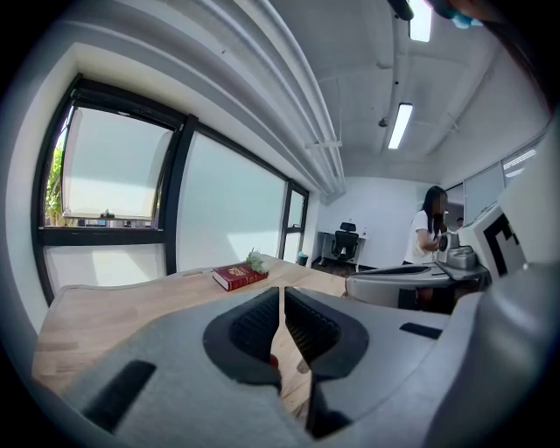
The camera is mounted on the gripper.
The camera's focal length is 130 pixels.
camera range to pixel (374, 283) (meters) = 0.094
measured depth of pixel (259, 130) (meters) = 1.008
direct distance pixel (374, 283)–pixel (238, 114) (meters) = 1.164
